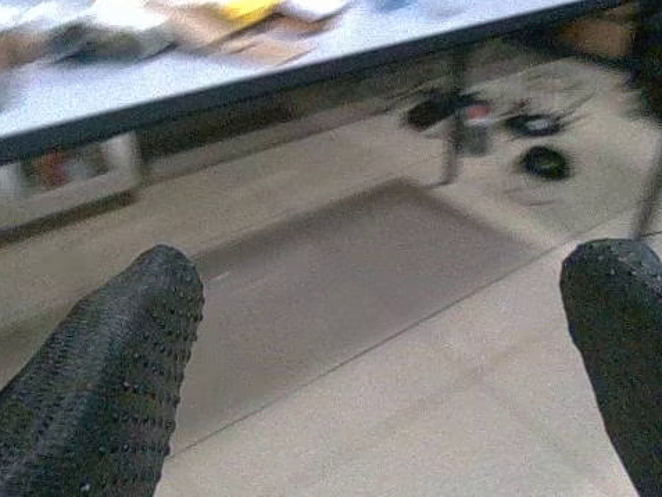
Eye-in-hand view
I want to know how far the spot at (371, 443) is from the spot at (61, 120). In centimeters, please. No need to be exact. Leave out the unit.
76
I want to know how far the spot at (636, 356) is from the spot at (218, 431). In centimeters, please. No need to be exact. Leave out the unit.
100
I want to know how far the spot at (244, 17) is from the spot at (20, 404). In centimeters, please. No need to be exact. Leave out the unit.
52
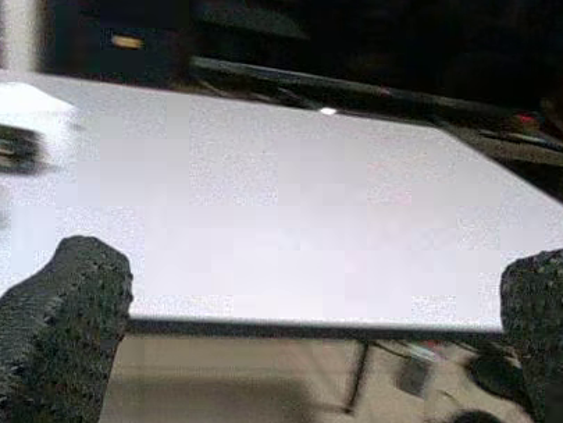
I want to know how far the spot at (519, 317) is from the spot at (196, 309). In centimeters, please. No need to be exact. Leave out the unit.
33
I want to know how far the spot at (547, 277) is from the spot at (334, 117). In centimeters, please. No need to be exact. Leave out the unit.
94
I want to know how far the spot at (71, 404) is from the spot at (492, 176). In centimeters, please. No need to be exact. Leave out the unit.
86
